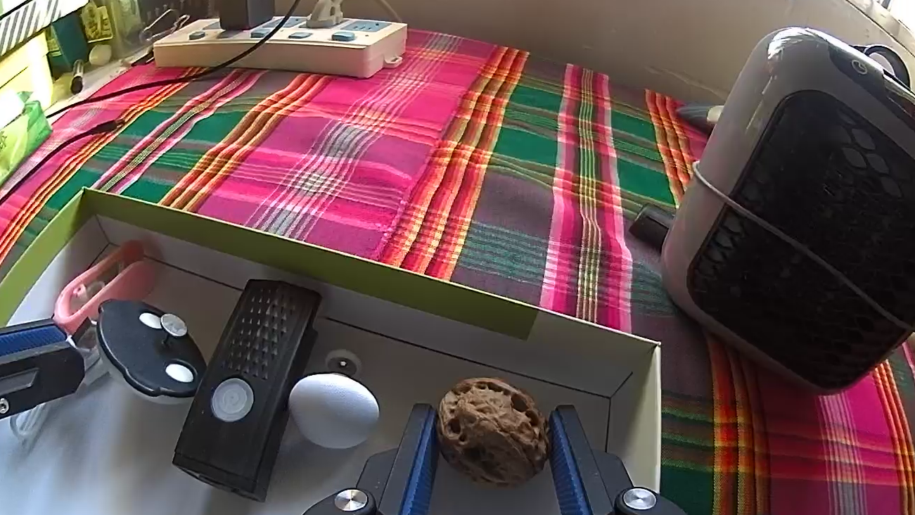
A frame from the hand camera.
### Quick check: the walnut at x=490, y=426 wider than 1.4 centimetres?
Yes

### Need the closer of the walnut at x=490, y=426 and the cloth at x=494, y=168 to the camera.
The walnut

